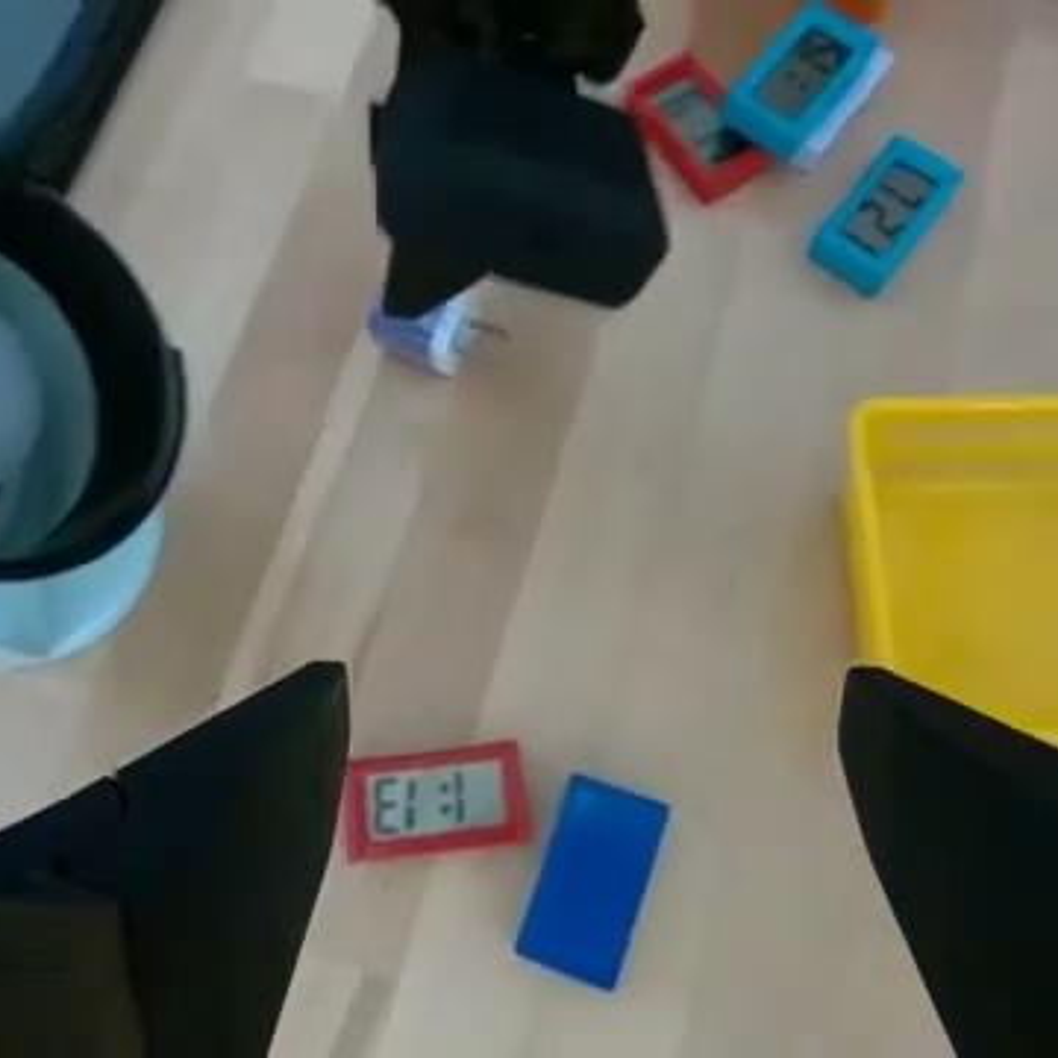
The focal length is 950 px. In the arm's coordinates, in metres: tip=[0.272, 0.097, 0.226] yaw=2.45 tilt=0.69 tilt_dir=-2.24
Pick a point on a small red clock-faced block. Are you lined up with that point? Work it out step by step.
Small red clock-faced block: pixel (436, 800)
Spot straight below the gripper: (550, 816)
Error right in the image ≈ -0.039 m
Error up in the image ≈ 0.005 m
Image right, in the arm's axes = (cos(yaw), sin(yaw)) = (cos(2.45), sin(2.45)) = (-0.770, 0.638)
Image up, in the arm's axes = (-sin(yaw), cos(yaw)) = (-0.638, -0.770)
Move = error right × image right + error up × image up = -0.039 × (-0.770, 0.638) + 0.005 × (-0.638, -0.770) = (0.027, -0.029) m
Goal = tip + move = (0.272, 0.097) + (0.027, -0.029) = (0.299, 0.068) m
Distance to move = √(0.027² + (-0.029)²) = 0.040 m
Lined up (within 0.02 m)? 0.040 ≥ 0.02, so no
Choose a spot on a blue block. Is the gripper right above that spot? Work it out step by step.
Blue block: pixel (592, 877)
Spot straight below the gripper: (550, 816)
Error right in the image ≈ 0.012 m
Error up in the image ≈ -0.020 m
Image right, in the arm's axes = (cos(yaw), sin(yaw)) = (cos(2.45), sin(2.45)) = (-0.770, 0.638)
Image up, in the arm's axes = (-sin(yaw), cos(yaw)) = (-0.638, -0.770)
Move = error right × image right + error up × image up = 0.012 × (-0.770, 0.638) + (-0.020) × (-0.638, -0.770) = (0.004, 0.023) m
Goal = tip + move = (0.272, 0.097) + (0.004, 0.023) = (0.276, 0.120) m
Distance to move = √(0.004² + 0.023²) = 0.023 m
Lined up (within 0.02 m)? 0.023 ≥ 0.02, so no
